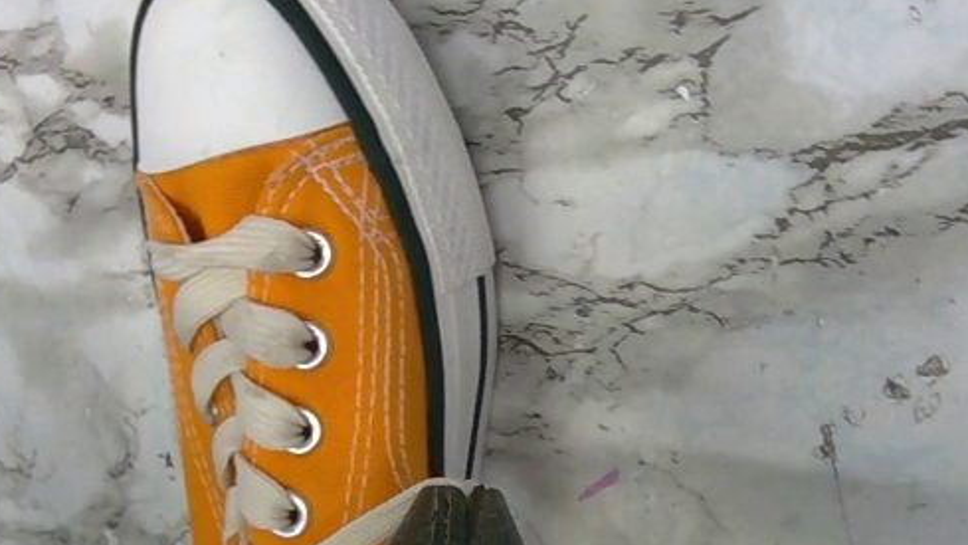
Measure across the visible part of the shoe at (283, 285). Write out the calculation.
Actual size ~ 7.3 cm
Edge pixels: (158, 290), (490, 278)
Apparent size = sqrt((490 - 158)**2 + (290 - 278)**2) = 332 px
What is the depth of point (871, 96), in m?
0.15
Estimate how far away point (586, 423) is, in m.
0.19
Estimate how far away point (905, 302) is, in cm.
15.5
